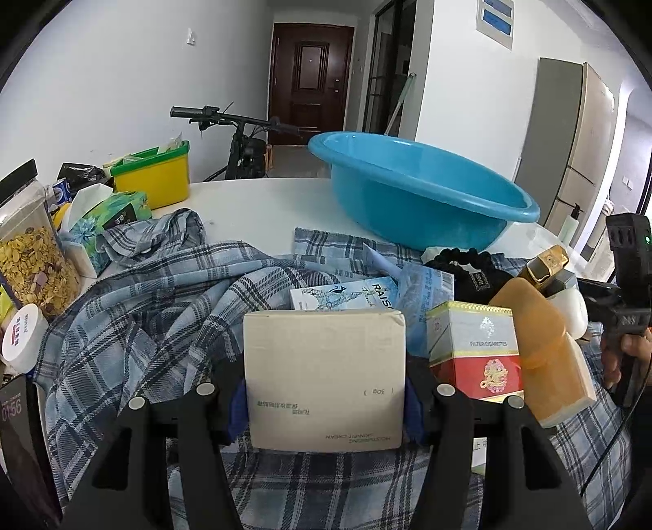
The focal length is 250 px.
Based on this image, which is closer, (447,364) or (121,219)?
(447,364)

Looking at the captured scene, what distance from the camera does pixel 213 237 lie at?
279 mm

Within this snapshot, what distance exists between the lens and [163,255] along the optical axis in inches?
7.43

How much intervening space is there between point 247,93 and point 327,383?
2710 mm

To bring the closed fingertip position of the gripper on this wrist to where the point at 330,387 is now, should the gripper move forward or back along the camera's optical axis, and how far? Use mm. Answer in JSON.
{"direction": "back", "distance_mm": 49}

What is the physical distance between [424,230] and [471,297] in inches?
4.08

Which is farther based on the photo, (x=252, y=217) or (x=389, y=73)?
(x=389, y=73)

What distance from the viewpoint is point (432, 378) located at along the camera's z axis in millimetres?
83

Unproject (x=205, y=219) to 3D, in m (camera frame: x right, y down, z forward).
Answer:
(-0.167, -0.077, 0.313)

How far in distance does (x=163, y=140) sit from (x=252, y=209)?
837 mm

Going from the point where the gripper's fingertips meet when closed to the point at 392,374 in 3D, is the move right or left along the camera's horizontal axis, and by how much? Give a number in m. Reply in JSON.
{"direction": "right", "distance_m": 0.024}

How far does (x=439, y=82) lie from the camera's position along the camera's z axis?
1.058 meters

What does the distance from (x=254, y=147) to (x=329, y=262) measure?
42.13 inches

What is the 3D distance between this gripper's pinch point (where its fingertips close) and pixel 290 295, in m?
0.066

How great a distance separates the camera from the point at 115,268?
0.183 m

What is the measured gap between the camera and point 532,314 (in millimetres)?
117

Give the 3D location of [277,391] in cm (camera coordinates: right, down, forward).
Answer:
(-1.7, 4.2, 8.2)

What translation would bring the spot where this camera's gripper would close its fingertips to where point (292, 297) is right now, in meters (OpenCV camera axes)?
(-0.024, -0.019, 0.052)

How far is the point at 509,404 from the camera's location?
6.0cm

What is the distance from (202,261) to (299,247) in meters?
0.107

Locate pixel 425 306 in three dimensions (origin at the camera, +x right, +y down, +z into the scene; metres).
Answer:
(0.063, 0.020, 0.148)

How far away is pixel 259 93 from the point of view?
2463 millimetres

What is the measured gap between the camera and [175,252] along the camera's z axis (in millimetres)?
191

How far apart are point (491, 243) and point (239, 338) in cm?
30.0

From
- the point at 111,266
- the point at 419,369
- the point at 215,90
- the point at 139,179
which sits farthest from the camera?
the point at 215,90

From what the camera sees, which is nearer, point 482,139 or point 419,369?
point 419,369

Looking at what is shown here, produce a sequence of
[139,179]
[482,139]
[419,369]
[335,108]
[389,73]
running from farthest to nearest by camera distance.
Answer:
1. [335,108]
2. [389,73]
3. [482,139]
4. [139,179]
5. [419,369]
